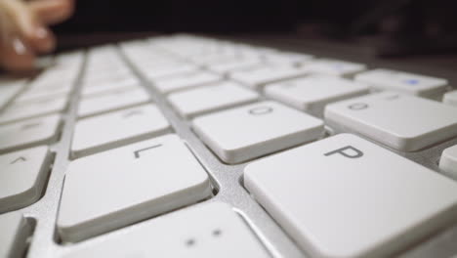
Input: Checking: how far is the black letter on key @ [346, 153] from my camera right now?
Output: Roughly 35 mm.
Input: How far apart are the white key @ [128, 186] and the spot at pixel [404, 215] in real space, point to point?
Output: Best guess: 24 mm.
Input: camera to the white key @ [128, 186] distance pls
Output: The white key @ [128, 186] sits about 34 mm away.
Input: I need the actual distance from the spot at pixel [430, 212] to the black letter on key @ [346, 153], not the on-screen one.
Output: Around 10 mm.
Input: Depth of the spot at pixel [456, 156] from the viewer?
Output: About 32 mm from the camera.
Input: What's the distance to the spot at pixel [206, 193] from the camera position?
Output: 34 mm or so.
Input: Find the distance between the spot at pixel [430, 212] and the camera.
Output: Looks like 26 mm.
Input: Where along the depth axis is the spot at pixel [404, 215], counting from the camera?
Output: Around 26 mm.
